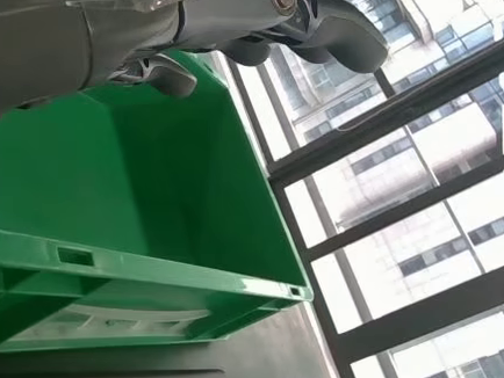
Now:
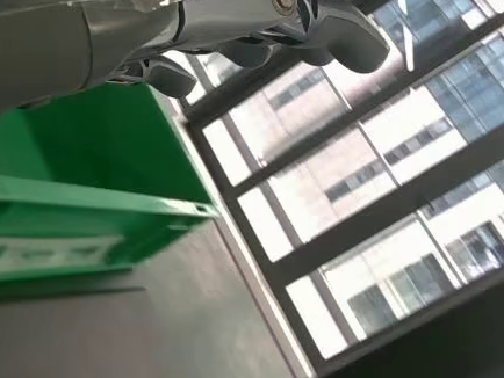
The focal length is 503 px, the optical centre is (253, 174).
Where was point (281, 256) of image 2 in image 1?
[349, 329]
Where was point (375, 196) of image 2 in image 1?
[458, 280]
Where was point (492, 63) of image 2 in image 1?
out of view
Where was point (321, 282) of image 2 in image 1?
[387, 361]
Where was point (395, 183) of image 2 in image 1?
[480, 269]
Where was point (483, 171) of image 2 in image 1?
out of view
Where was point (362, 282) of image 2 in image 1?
[431, 367]
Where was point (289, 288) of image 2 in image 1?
[354, 365]
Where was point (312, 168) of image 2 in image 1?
[388, 238]
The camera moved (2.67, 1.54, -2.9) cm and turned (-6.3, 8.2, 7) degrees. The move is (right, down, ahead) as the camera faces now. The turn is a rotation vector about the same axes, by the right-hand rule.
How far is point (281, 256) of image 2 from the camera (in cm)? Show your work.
In image 1: (349, 329)
Lens distortion: small
Corrected for the turn = (349, 329) rotated by (6.3, -8.2, -7) degrees = (288, 260)
Shift in x = 288 - 281 = 7 px, too small to triangulate
Depth by eye ~ 279.4 cm
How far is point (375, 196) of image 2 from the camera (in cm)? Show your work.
In image 1: (458, 280)
Lens distortion: small
Corrected for the turn = (458, 280) rotated by (6.3, -8.2, -7) degrees = (383, 200)
Shift in x = 383 - 375 = 8 px, too small to triangulate
Depth by eye ~ 270.1 cm
